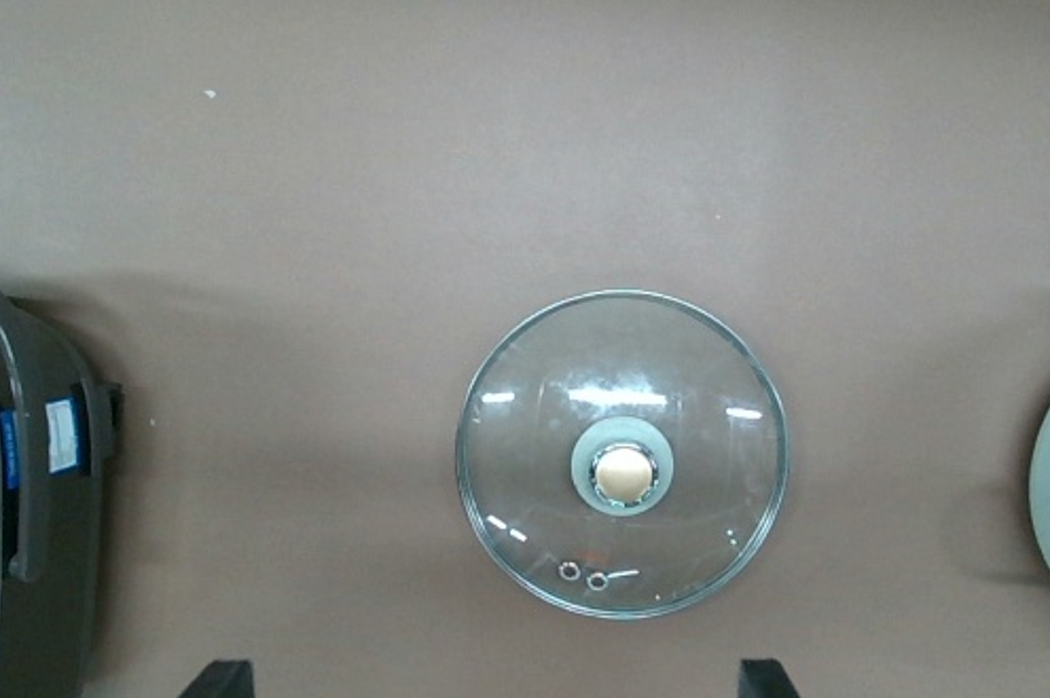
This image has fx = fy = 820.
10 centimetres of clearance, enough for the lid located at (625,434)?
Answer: no
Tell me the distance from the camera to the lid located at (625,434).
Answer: I'd estimate 56.6 centimetres.
